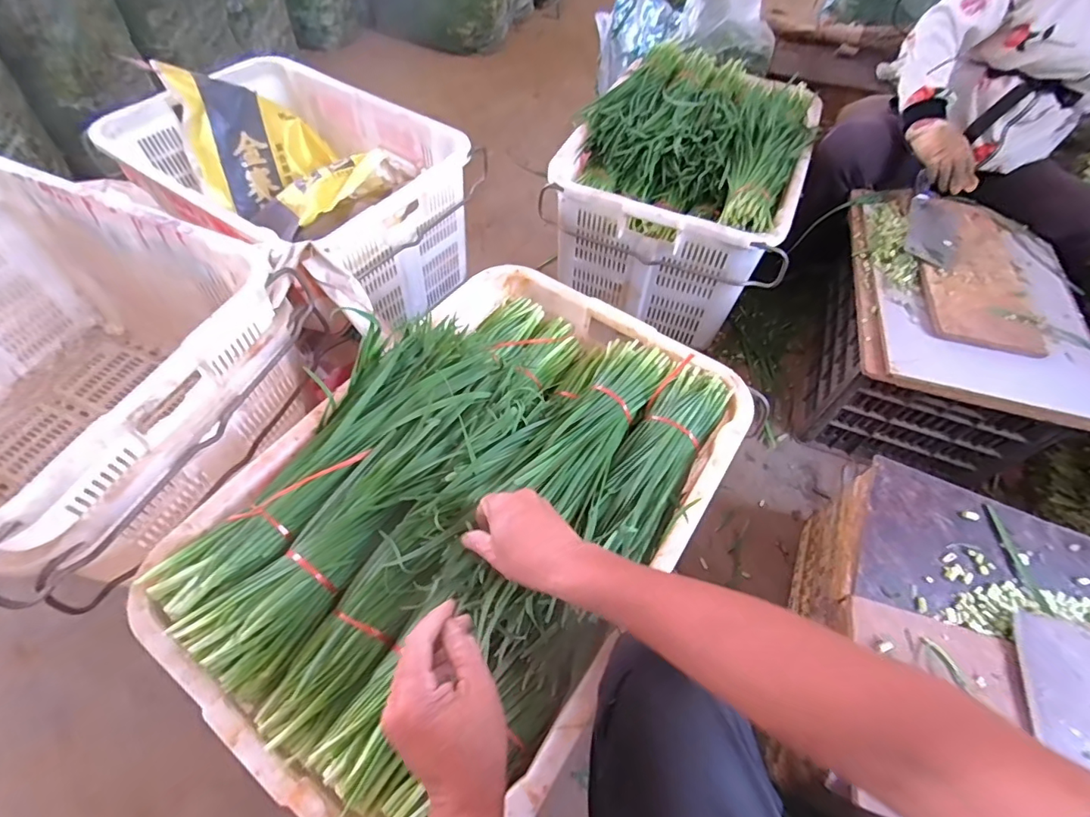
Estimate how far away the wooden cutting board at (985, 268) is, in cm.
92.0
